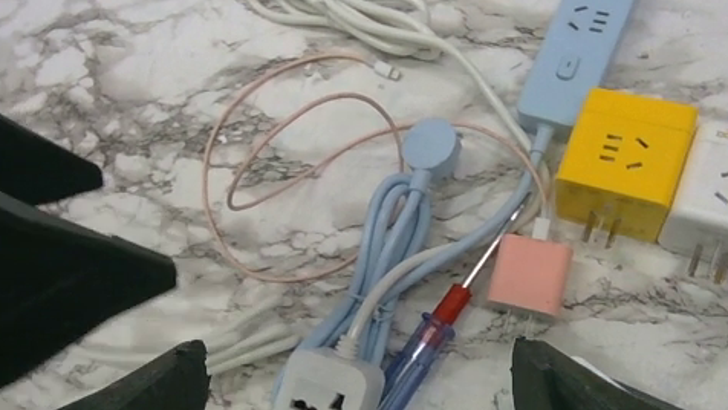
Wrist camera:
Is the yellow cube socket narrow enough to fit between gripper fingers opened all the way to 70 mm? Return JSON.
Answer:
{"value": true}
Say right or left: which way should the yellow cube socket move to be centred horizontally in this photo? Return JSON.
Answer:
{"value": "left"}
